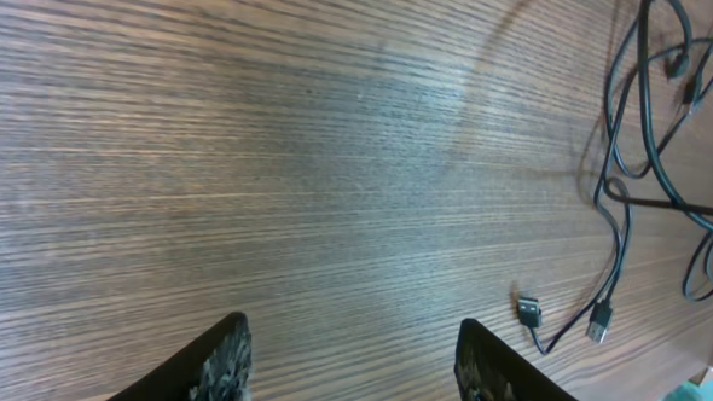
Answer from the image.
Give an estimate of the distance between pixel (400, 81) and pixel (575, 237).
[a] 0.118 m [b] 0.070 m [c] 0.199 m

[c]

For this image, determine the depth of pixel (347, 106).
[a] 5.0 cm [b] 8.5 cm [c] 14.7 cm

[c]

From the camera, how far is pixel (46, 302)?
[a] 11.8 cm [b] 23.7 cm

[a]

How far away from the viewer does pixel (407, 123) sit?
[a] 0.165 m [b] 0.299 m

[a]

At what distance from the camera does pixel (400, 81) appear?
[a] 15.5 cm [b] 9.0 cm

[a]

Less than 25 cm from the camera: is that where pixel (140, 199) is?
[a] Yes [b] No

[a]

